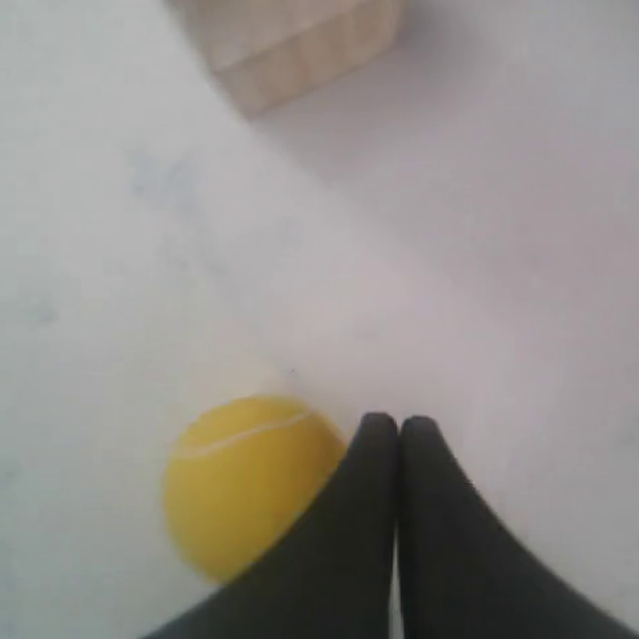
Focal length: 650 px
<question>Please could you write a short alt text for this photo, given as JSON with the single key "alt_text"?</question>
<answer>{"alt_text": "Blurry close-up of a yellow ball beside dark gripper fingers on a whitish surface, with a pale wooden block partly in view at the top"}</answer>
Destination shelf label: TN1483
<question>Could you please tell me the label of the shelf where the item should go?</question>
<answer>The item should go to the shelf labelled TN1483.</answer>
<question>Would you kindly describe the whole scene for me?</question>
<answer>A yellow ball with a pale curved line, much like a tennis ball, rests on a whitish surface with faint smudges. Dark gripper fingers reach in from the bottom edge beside it, and part of a pale wooden block shows at the top. The picture is rather blurry.</answer>
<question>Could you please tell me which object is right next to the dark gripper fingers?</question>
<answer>A yellow ball with a pale line.</answer>
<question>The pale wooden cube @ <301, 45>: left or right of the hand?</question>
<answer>left</answer>
